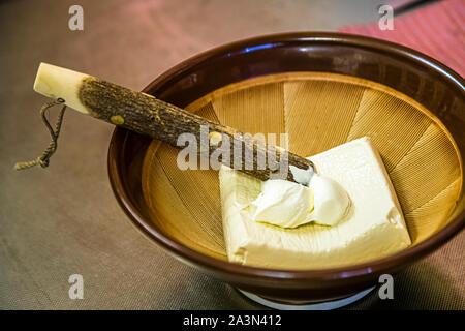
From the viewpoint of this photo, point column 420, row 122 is 0.490 metres away.
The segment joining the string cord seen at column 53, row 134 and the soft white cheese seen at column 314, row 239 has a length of 0.165 metres.
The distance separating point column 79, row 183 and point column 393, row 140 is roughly 0.249 metres.
